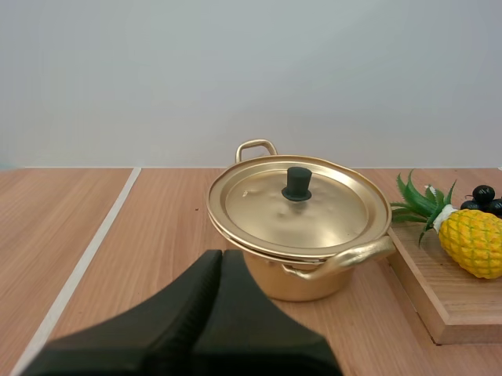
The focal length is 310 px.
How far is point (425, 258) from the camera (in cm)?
31.3
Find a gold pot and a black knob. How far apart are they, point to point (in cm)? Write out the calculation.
Gold pot: pixel (302, 227), depth ≈ 25.1 cm
Black knob: pixel (296, 184), depth ≈ 27.3 cm
Gap in the image plane ≈ 3.6 cm
Depth gap = 27.3 - 25.1 = 2.2 cm
Distance = √(gap in the image plane² + depth gap²) = √(3.6² + 2.2²) = 4.2 cm
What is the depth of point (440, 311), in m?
0.241
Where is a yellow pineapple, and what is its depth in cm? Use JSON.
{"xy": [471, 239], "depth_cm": 27.4}
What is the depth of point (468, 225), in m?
0.281
